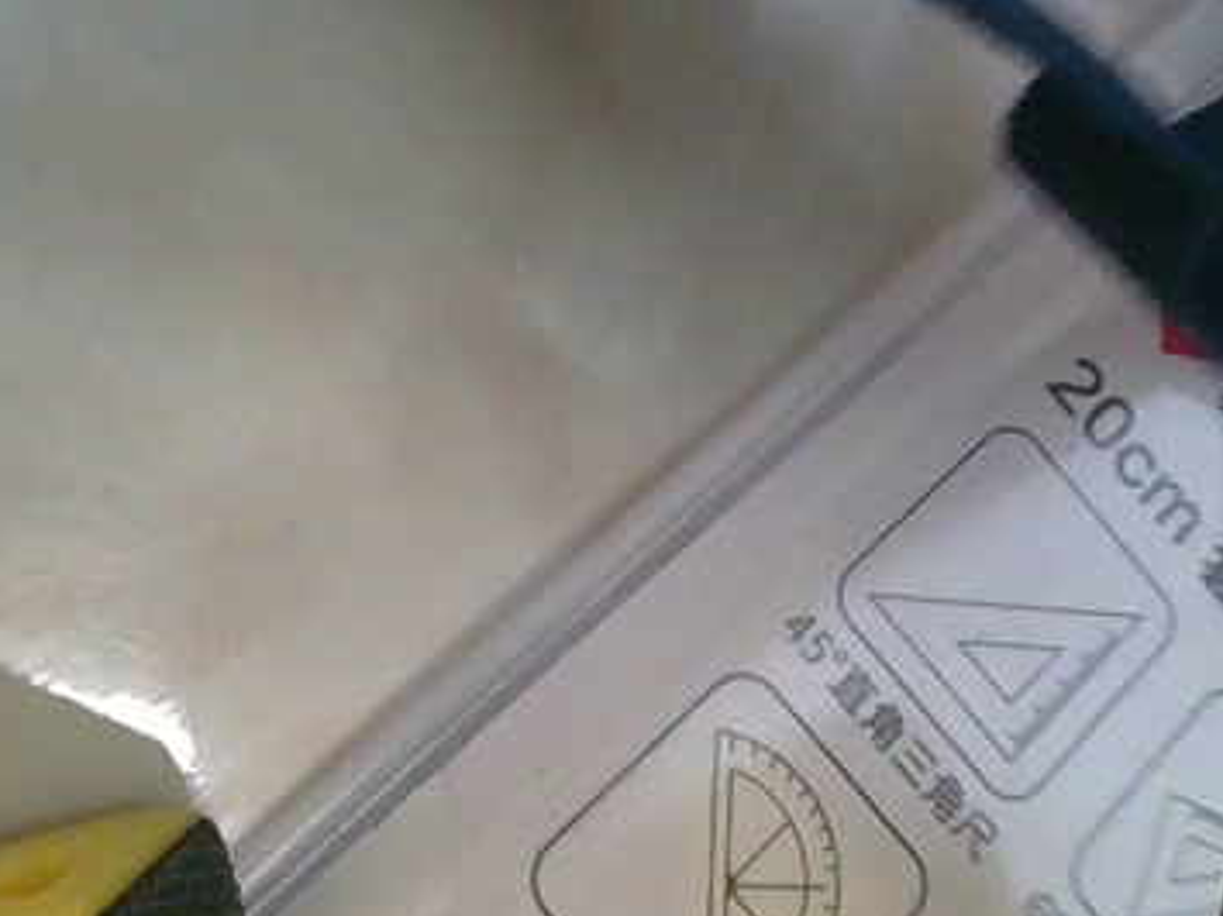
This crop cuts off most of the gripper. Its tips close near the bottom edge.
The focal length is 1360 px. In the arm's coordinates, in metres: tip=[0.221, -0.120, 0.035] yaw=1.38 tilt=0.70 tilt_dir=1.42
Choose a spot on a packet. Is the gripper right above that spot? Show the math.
Packet: at (911, 731)
Going straight down, the gripper lands at: (532, 717)
Offset right in the image: about 0.031 m
Offset up in the image: about -0.009 m
Image right, in the arm's axes = (cos(yaw), sin(yaw)) = (cos(1.38), sin(1.38)) = (0.190, 0.982)
Image up, in the arm's axes = (-sin(yaw), cos(yaw)) = (-0.982, 0.190)
Move = offset right * image right + offset up * image up = 0.031 * (0.190, 0.982) + (-0.009) * (-0.982, 0.190) = (0.015, 0.029) m
New position = tip + move = (0.221, -0.120) + (0.015, 0.029) = (0.236, -0.091) m
Distance to move = sqrt(0.015^2 + 0.029^2) = 0.033 m
Lined up (within 0.02 m)? 0.033 >= 0.02, so no
